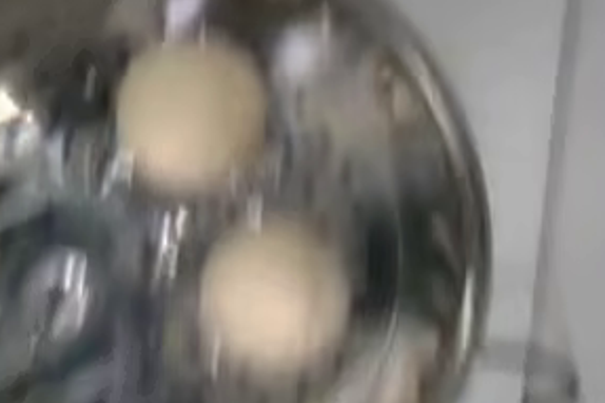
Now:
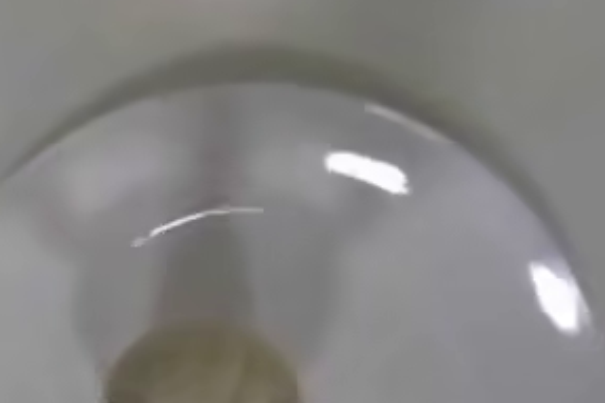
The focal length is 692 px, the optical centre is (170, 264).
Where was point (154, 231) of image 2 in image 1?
out of view
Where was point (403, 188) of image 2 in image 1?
out of view
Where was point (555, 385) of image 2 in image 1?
out of view
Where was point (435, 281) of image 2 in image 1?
out of view
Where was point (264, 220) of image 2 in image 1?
out of view
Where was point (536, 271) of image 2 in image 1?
out of view
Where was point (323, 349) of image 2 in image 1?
out of view
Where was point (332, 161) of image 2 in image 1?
out of view
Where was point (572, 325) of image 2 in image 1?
out of view
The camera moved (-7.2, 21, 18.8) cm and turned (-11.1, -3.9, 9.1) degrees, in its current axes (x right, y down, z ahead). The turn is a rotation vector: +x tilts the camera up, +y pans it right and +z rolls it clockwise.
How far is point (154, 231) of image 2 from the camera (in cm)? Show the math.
Match in image 1: out of view, so can't triangulate
Depth by eye: about 29.3 cm
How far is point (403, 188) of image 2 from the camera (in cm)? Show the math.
Match in image 1: out of view, so can't triangulate
Depth by eye: about 29.6 cm
